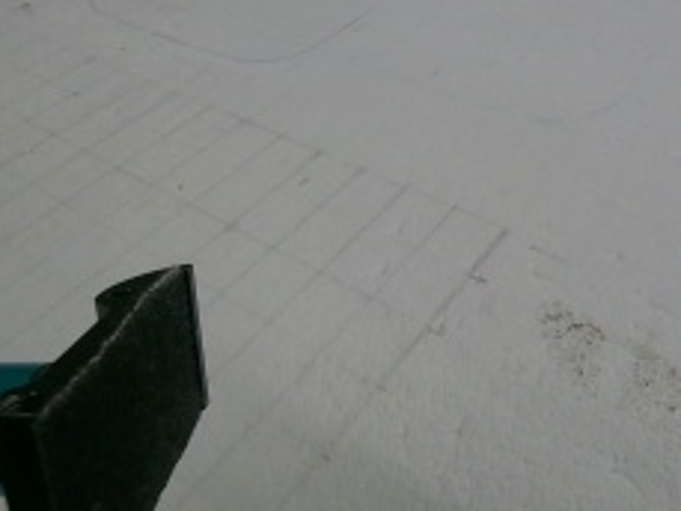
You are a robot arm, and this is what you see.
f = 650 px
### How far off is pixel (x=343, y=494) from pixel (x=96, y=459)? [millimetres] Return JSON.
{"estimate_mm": 91}

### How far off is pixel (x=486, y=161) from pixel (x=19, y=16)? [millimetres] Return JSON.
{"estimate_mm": 264}

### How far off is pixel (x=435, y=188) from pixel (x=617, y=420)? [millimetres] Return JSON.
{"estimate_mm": 101}

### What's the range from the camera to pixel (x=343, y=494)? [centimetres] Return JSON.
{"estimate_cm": 15.1}

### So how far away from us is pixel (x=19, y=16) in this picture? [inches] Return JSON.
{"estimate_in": 13.9}

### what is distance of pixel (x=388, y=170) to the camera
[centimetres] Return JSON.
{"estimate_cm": 23.4}

